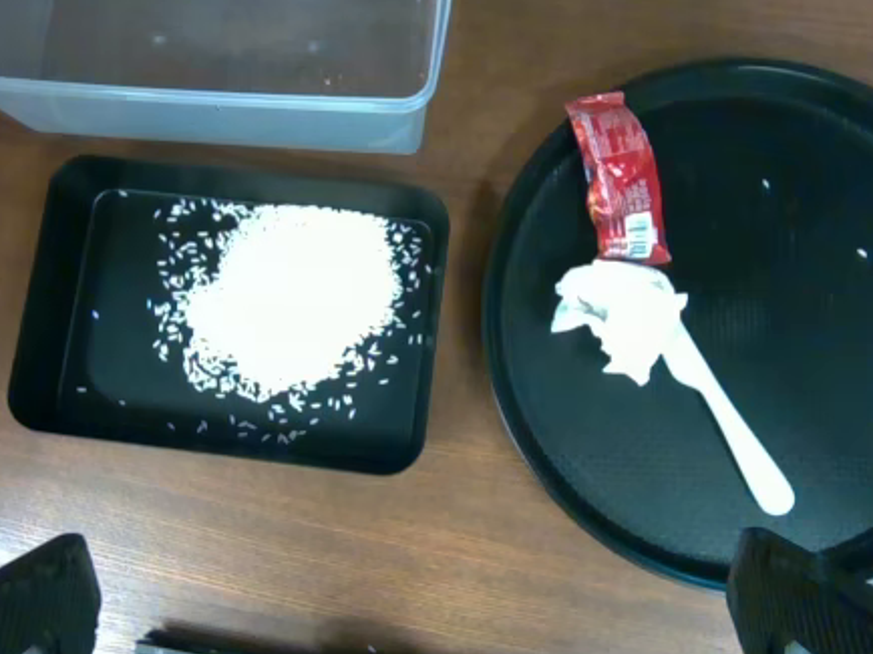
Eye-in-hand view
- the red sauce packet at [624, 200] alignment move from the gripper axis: 0.14 m to the right, 0.04 m down.
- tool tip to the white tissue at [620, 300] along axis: 0.32 m.
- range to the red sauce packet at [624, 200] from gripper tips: 0.38 m.
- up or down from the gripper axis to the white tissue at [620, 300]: Down.
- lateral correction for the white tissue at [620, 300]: Right.
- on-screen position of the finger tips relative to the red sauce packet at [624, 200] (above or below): Below.
